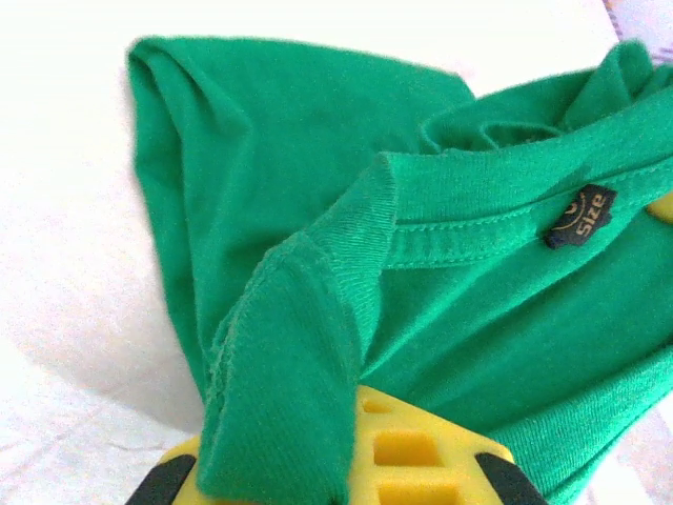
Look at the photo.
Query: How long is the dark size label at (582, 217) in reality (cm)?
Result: That's around 1.9 cm.
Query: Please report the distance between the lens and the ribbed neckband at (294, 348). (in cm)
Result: 6.2 cm, roughly.
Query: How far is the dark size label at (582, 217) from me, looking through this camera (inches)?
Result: Somewhere near 4.3 in.
